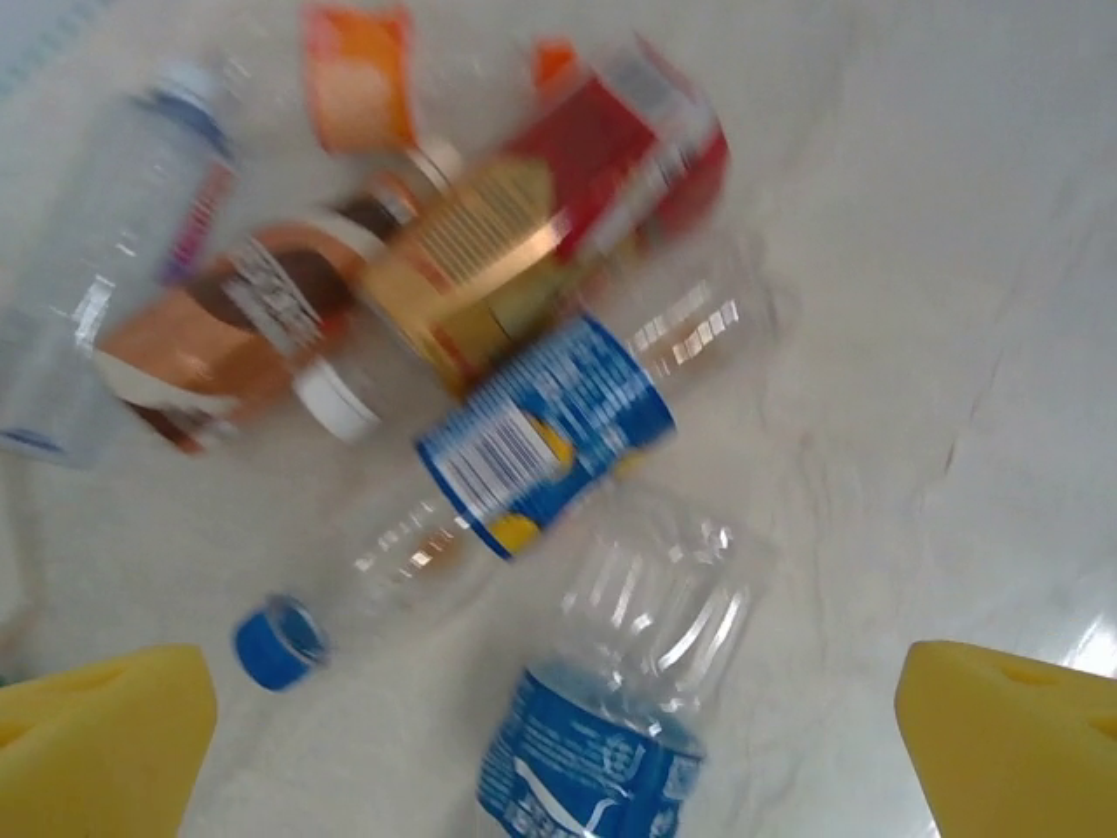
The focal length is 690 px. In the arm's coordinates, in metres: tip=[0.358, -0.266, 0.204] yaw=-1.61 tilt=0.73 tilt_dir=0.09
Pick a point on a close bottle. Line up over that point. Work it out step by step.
Close bottle: at (587, 397)
Where the gripper would land: (607, 632)
Error right in the image ~ -0.002 m
Error up in the image ~ 0.077 m
Image right, in the arm's axes = (cos(yaw), sin(yaw)) = (cos(-1.61), sin(-1.61)) = (-0.039, -0.999)
Image up, in the arm's axes = (-sin(yaw), cos(yaw)) = (0.999, -0.039)
Move = error right * image right + error up * image up = -0.002 * (-0.039, -0.999) + 0.077 * (0.999, -0.039) = (0.077, -0.001) m
Goal = tip + move = (0.358, -0.266) + (0.077, -0.001) = (0.435, -0.267) m
Distance to move = sqrt(0.077**2 + (-0.001)**2) = 0.077 m
Lined up to begin with (within 0.02 m)? 0.077 >= 0.02, so no
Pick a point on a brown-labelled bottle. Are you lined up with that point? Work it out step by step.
Brown-labelled bottle: at (219, 348)
Where the gripper would land: (607, 632)
Error right in the image ~ -0.136 m
Error up in the image ~ 0.102 m
Image right, in the arm's axes = (cos(yaw), sin(yaw)) = (cos(-1.61), sin(-1.61)) = (-0.039, -0.999)
Image up, in the arm's axes = (-sin(yaw), cos(yaw)) = (0.999, -0.039)
Move = error right * image right + error up * image up = -0.136 * (-0.039, -0.999) + 0.102 * (0.999, -0.039) = (0.107, 0.132) m
Goal = tip + move = (0.358, -0.266) + (0.107, 0.132) = (0.465, -0.134) m
Distance to move = sqrt(0.107**2 + 0.132**2) = 0.170 m
Lined up (within 0.02 m)? 0.170 >= 0.02, so no
